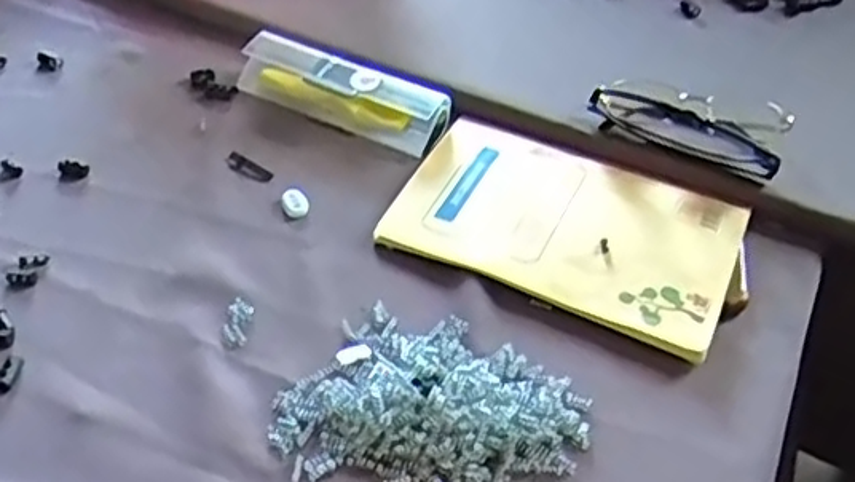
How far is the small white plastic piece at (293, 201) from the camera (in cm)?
56.5
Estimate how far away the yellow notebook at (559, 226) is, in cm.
55.9
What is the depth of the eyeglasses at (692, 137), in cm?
61.7
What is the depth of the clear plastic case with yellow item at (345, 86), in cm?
63.3
